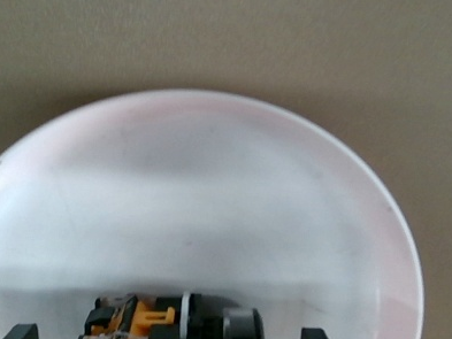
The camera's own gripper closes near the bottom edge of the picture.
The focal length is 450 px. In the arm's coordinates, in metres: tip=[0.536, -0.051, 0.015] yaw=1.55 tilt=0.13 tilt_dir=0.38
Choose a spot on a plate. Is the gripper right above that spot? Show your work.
Plate: at (166, 192)
Going straight down, the gripper lands at: (173, 338)
Gap right in the picture: about -0.001 m
Gap up in the picture: about 0.051 m
Picture right, in the arm's axes = (cos(yaw), sin(yaw)) = (cos(1.55), sin(1.55)) = (0.021, 1.000)
Picture up, in the arm's axes = (-sin(yaw), cos(yaw)) = (-1.000, 0.021)
Move = gap right * picture right + gap up * picture up = -0.001 * (0.021, 1.000) + 0.051 * (-1.000, 0.021) = (-0.051, 0.000) m
Goal = tip + move = (0.536, -0.051) + (-0.051, 0.000) = (0.485, -0.051) m
Distance to move = sqrt((-0.051)^2 + 0.000^2) = 0.051 m
Lined up (within 0.02 m)? 0.051 >= 0.02, so no
